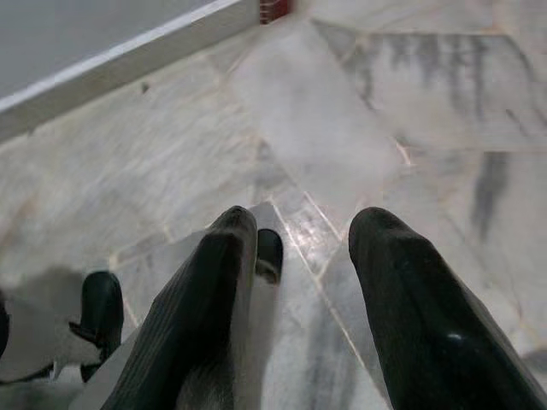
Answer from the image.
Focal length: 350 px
Q: camera to the surface at [355, 182] distance pls
Reply in plain English.
A: It's roughly 25.5 inches from the lens.
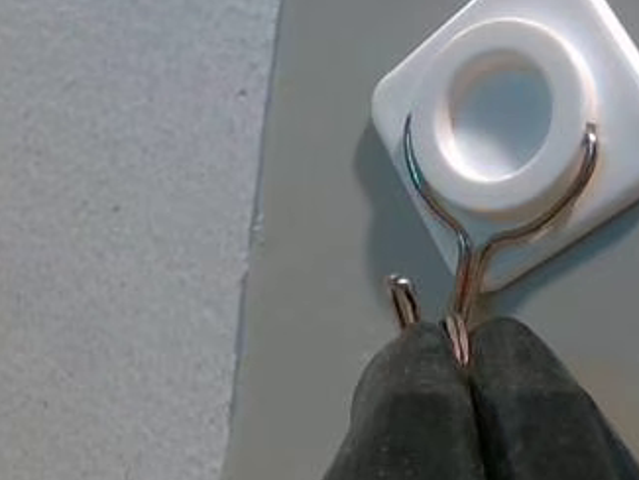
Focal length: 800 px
Q: camera to the surface at [264, 166] distance pls
Reply in plain English.
A: It's roughly 6.5 inches from the lens.
